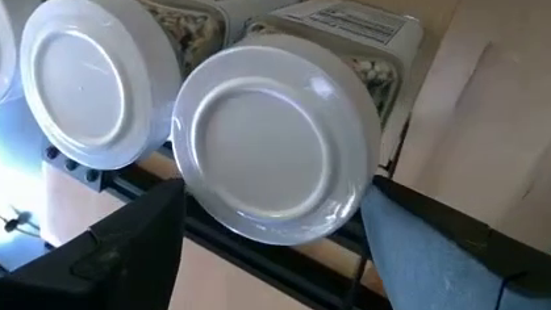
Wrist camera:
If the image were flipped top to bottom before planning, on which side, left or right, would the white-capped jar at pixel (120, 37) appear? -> left
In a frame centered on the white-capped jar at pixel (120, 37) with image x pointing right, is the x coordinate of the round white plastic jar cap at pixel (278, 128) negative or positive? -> positive
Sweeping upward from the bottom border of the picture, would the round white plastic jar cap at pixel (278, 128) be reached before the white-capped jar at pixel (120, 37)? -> yes
